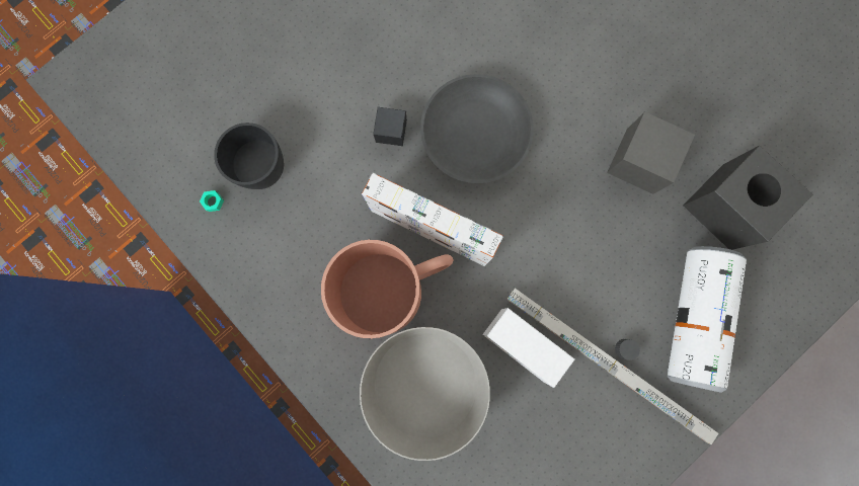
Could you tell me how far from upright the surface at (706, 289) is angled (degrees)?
Approximately 57 degrees.

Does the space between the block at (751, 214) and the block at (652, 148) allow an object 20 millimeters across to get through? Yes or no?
Yes.

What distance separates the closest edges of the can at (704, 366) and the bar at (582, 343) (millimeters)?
Approximately 15 millimeters.

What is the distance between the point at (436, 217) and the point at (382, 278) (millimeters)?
Approximately 112 millimeters.

